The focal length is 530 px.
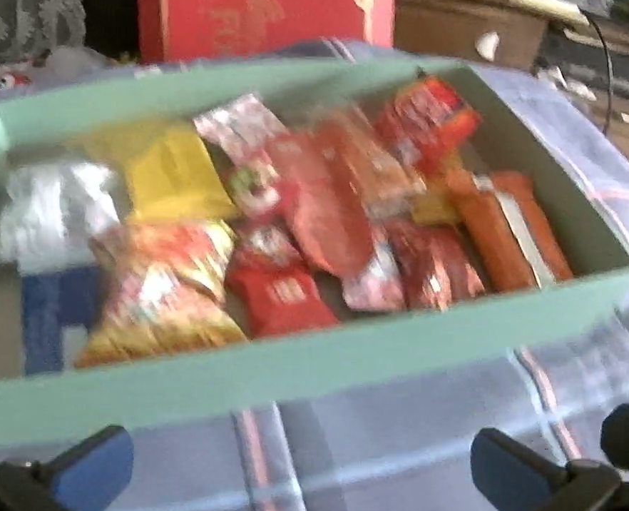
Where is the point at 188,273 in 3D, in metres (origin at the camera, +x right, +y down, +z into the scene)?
(-0.059, 0.008, 0.243)

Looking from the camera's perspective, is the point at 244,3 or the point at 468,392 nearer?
the point at 468,392

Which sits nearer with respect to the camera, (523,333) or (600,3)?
(523,333)

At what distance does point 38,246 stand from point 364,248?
7.47 inches

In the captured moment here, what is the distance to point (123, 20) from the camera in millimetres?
841

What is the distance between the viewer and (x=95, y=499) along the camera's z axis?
0.337 ft

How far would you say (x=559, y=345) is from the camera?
0.964 ft

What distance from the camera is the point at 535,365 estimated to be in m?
0.283

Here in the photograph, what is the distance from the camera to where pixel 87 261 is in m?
0.277

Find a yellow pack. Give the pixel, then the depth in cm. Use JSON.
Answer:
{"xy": [173, 173], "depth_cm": 32.8}

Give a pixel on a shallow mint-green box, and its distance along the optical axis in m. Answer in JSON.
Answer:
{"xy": [223, 373], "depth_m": 0.218}

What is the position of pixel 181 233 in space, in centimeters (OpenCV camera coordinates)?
(-6.4, -1.1, 25.2)

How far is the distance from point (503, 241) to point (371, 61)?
0.179 metres

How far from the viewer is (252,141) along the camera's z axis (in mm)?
363

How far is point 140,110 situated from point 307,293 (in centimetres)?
19.8

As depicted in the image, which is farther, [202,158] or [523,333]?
[202,158]

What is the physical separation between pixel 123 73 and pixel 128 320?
1.087 feet

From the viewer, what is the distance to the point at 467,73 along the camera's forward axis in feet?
1.353

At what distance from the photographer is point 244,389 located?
233 millimetres

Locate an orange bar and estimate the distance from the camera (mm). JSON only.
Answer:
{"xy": [508, 216], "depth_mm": 319}

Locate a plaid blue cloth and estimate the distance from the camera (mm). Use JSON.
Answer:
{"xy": [366, 509], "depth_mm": 222}

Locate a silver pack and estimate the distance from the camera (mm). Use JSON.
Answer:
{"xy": [52, 209], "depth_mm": 289}
